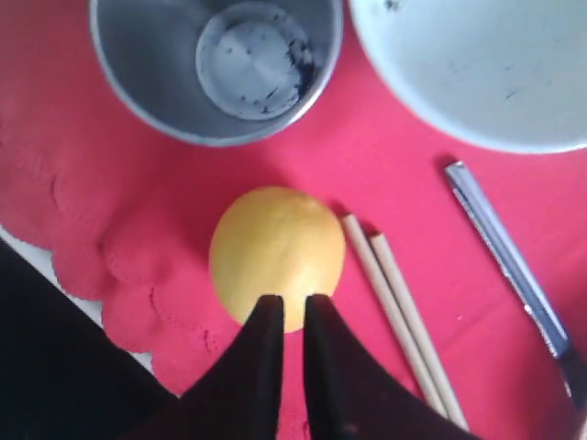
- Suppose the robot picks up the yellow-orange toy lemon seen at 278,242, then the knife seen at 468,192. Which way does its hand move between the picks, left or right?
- right
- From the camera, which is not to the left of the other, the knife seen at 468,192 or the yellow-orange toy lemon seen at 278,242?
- the knife
